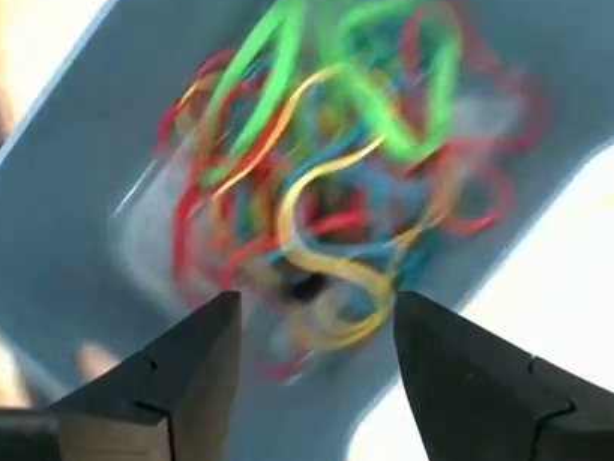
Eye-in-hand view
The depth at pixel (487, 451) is 7.1 centimetres.
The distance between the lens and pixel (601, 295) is 22.1 centimetres.
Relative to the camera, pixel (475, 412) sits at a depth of 7.4 centimetres.
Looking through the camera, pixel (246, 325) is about 21.4 centimetres away.
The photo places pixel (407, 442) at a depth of 22.3 centimetres.
